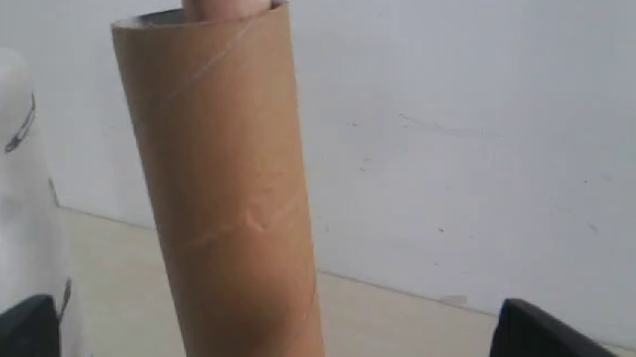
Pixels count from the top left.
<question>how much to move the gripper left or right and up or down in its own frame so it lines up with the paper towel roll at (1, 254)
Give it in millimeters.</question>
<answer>119 mm to the left, 35 mm down</answer>
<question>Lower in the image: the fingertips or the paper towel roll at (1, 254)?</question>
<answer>the fingertips</answer>
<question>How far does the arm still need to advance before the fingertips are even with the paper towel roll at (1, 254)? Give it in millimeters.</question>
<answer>109 mm</answer>
